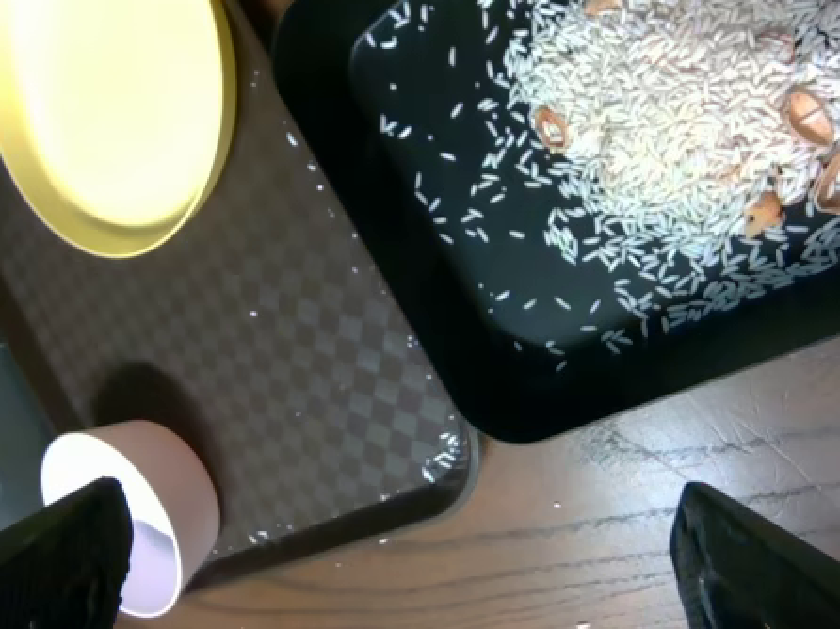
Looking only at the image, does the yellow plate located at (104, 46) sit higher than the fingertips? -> Yes.
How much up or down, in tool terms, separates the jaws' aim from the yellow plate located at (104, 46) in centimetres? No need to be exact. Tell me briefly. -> 6cm up in the wrist view.
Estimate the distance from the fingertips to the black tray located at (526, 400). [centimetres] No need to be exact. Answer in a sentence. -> That's about 17cm.
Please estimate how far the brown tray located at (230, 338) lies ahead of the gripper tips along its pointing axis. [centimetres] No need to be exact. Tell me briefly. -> 23cm more.
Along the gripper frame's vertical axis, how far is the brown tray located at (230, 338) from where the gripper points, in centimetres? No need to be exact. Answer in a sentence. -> You'd move 8cm down.
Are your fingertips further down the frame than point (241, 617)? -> No.
